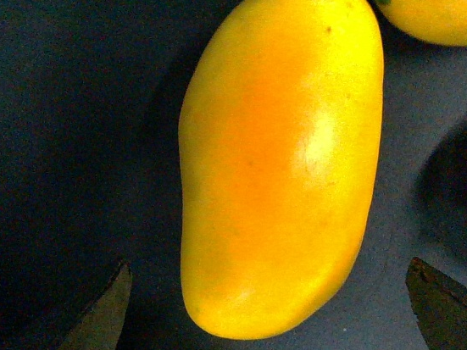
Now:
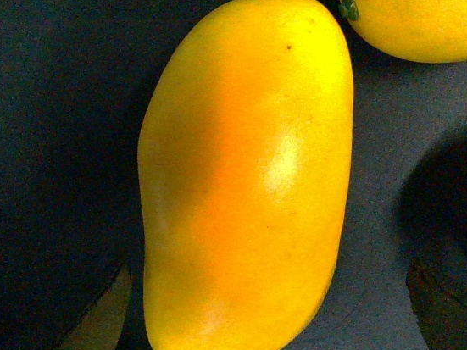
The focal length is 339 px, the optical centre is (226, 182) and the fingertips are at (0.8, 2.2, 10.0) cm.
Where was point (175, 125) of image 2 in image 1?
[220, 103]
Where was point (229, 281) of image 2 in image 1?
[271, 247]
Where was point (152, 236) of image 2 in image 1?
[193, 207]
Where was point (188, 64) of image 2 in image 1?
[229, 45]
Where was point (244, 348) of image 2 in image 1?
[276, 314]
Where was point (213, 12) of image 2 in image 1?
out of view
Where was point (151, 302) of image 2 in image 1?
[189, 268]
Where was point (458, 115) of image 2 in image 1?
out of view
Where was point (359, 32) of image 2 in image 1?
[389, 17]
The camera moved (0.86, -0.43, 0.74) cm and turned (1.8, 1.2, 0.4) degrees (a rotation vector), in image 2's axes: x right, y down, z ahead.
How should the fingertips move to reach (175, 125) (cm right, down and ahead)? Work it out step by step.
In image 1: (220, 103)
Lens distortion: small
Corrected for the turn = (220, 103) rotated by (-1.8, -1.2, -0.4) degrees = (212, 114)
Shift in x = 212 - 175 = 37 px
Pixels from centre = 212 - 226 = -14 px
Depth = (focal length * move right - pixels from centre * move ahead) / shift = (339 * 0.86 - (-14) * 0.74) / 37 = (291.54 - (-10.36)) / 37 = 301.9 / 37 = 8.2 cm
Right of the camera = (x - centre x) * depth / focal length = (175 - 226) * 8.2 / 339 = -1.2 cm
Down from the camera = (y - centre y) * depth / focal length = (125 - 182) * 8.2 / 339 = -1.4 cm
From the fingertips = (right, down, depth) - fingertips = (-1.2, -1.4, 8.2) - (0.8, 2.2, 10.0) = (-2.0, -3.6, -1.8) cm
Would the fingertips close on that exact spot? no
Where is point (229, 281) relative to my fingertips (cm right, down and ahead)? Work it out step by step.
In image 1: (271, 247)
Lens distortion: small
Corrected for the turn = (271, 247) rotated by (-1.8, -1.2, -0.4) degrees = (265, 258)
Shift in x = 265 - 229 = 36 px
Pixels from centre = 265 - 226 = 39 px
Depth = (focal length * move right - pixels from centre * move ahead) / shift = (339 * 0.86 - 39 * 0.74) / 36 = (291.54 - 28.86) / 36 = 262.68 / 36 = 7.3 cm
Right of the camera = (x - centre x) * depth / focal length = (229 - 226) * 7.3 / 339 = 0.1 cm
Down from the camera = (y - centre y) * depth / focal length = (281 - 182) * 7.3 / 339 = 2.1 cm
From the fingertips = (right, down, depth) - fingertips = (0.1, 2.1, 7.3) - (0.8, 2.2, 10.0) = (-0.7, -0.1, -2.7) cm
Would the fingertips close on that exact spot? maybe
